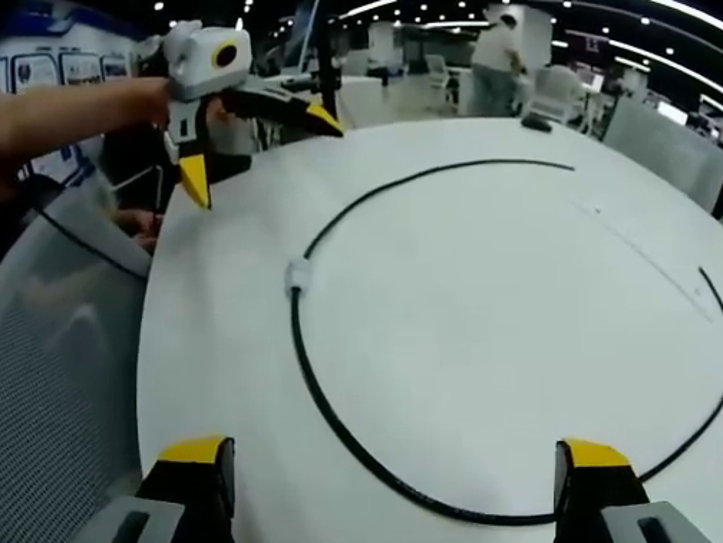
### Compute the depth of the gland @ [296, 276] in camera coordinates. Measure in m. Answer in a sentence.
That's 0.259 m.

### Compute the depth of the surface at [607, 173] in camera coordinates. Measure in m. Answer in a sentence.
That's 0.487 m.

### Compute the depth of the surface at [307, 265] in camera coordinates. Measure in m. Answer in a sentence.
That's 0.273 m.

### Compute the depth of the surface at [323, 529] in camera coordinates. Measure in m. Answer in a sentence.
That's 0.118 m.

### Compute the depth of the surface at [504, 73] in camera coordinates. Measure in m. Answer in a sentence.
That's 2.559 m.

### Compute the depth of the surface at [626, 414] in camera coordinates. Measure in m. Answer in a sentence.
That's 0.137 m.

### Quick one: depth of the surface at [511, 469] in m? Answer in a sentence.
I'd estimate 0.132 m.

